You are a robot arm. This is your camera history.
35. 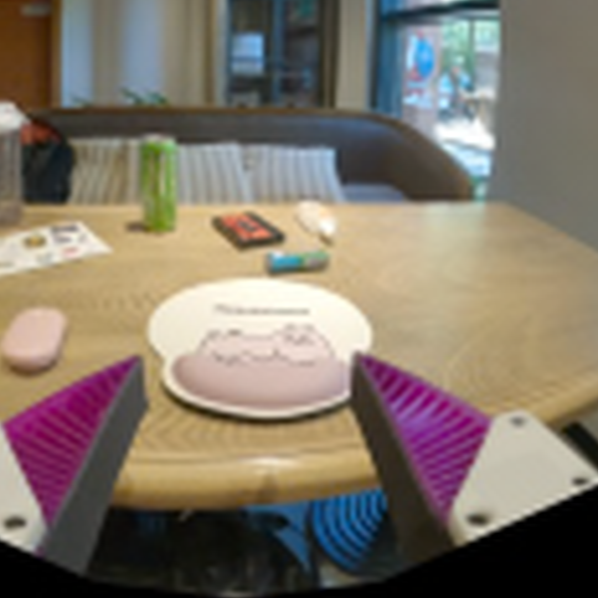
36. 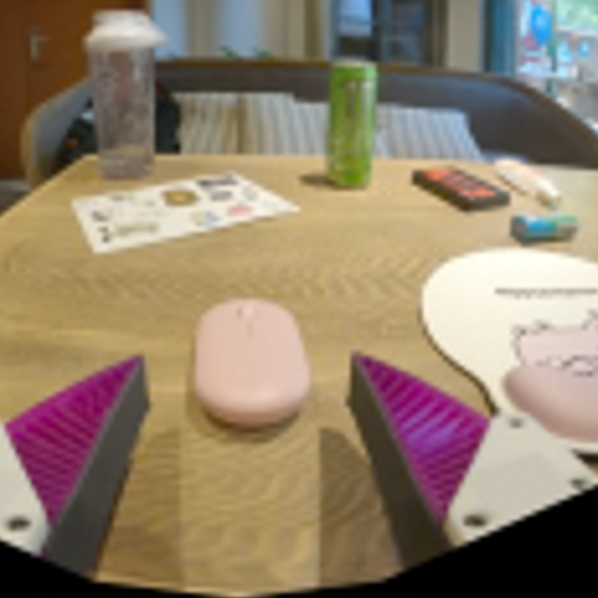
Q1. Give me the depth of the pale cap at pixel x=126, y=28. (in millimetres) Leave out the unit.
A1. 429

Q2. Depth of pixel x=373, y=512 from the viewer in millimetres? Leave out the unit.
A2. 175

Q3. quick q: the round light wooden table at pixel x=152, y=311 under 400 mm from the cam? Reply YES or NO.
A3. YES.

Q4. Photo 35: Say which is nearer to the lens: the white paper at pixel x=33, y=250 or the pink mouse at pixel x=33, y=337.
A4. pink mouse

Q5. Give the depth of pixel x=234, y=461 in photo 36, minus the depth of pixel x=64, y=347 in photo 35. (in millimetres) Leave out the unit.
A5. -203

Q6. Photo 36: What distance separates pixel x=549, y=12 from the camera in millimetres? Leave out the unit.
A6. 1659

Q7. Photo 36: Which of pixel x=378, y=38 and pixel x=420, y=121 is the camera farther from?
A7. pixel x=378, y=38

